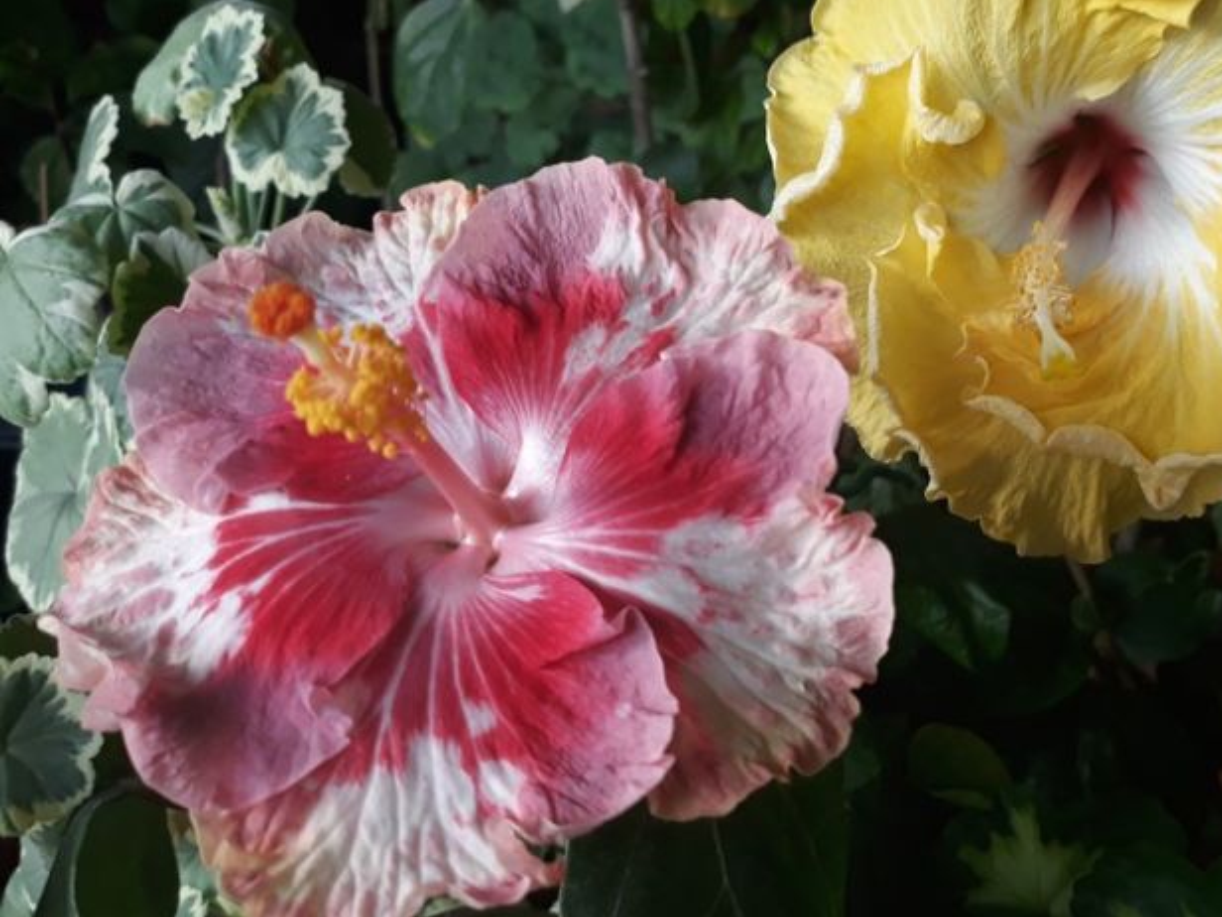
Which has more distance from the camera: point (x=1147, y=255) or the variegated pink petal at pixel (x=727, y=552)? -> point (x=1147, y=255)
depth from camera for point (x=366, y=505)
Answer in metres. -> approximately 0.456 meters
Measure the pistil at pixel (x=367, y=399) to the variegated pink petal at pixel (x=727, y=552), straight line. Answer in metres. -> approximately 0.077 meters
